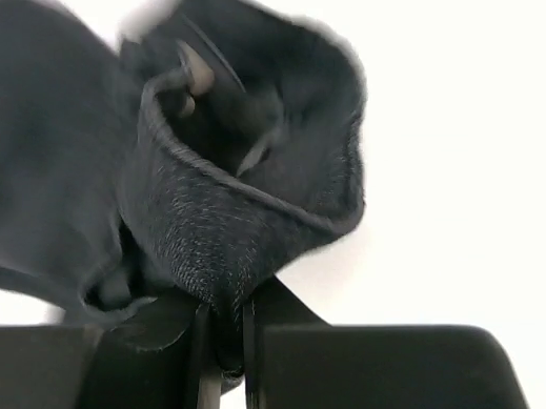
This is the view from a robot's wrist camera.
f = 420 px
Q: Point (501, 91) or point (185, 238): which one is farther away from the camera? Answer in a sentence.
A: The more distant is point (501, 91).
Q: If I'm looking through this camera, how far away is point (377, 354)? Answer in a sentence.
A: Point (377, 354) sits about 3.3 cm away.
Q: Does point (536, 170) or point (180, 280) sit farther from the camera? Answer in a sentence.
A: Point (536, 170) lies farther out.
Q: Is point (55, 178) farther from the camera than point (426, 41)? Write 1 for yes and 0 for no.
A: 1
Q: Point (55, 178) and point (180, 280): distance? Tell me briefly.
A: About 23.8 cm.
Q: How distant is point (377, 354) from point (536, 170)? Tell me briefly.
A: Estimated: 23.5 cm.
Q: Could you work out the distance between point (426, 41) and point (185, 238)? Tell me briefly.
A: Straight line: 19.3 cm.
